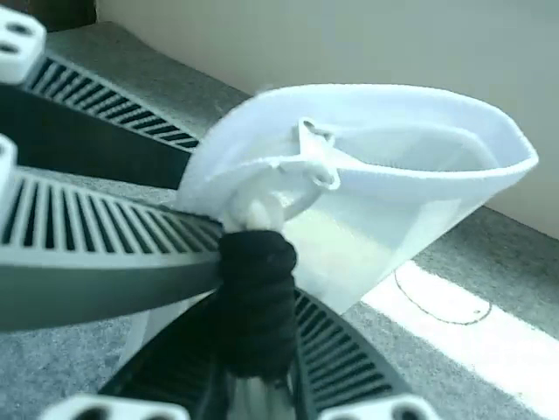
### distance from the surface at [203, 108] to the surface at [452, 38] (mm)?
316 millimeters.

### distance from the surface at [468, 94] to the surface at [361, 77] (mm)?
127 millimeters.

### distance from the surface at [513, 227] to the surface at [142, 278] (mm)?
466 millimeters.

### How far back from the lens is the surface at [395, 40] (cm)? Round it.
44 centimeters.

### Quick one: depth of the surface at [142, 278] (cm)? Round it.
8 centimeters.

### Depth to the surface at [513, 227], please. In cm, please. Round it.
45 centimeters.

